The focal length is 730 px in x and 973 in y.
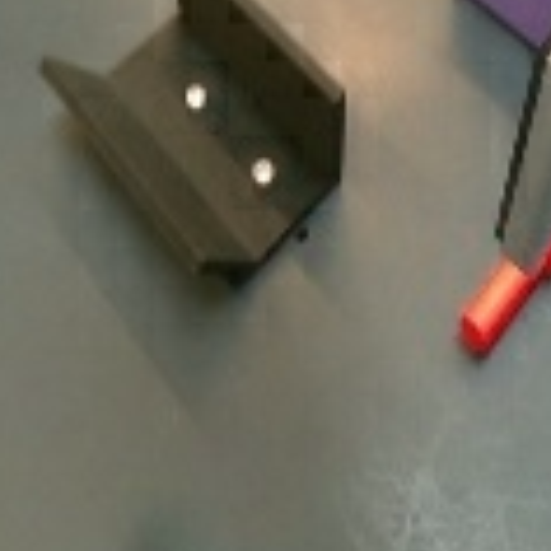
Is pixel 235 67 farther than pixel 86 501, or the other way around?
pixel 235 67

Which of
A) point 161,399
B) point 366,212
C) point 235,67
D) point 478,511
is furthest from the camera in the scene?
point 235,67

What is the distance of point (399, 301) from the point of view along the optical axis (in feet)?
1.079

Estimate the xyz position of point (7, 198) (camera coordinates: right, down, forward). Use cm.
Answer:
(-13.1, -2.9, 36.5)

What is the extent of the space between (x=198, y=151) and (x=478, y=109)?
0.474 feet

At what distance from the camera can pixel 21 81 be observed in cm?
39.4

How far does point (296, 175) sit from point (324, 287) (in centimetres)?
4.5

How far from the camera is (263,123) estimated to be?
1.194ft

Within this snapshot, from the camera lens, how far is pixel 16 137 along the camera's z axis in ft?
1.244

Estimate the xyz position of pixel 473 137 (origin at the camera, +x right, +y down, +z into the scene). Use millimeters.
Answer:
(101, -53, 362)

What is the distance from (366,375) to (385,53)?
0.143 metres

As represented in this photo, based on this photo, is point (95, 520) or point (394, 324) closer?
point (95, 520)

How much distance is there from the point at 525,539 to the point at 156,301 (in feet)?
0.574

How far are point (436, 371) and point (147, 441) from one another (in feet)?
0.409

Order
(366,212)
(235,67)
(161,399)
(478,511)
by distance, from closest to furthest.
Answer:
(478,511)
(161,399)
(366,212)
(235,67)

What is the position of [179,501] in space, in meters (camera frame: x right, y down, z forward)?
(-0.038, 0.068, 0.301)

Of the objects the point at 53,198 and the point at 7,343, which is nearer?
the point at 7,343

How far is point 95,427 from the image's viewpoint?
0.316 m

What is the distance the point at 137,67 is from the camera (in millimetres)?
383

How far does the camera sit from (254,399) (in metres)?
0.316

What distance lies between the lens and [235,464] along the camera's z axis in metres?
0.305

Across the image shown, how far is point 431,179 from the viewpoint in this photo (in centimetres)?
35.4

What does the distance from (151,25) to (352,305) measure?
171 millimetres
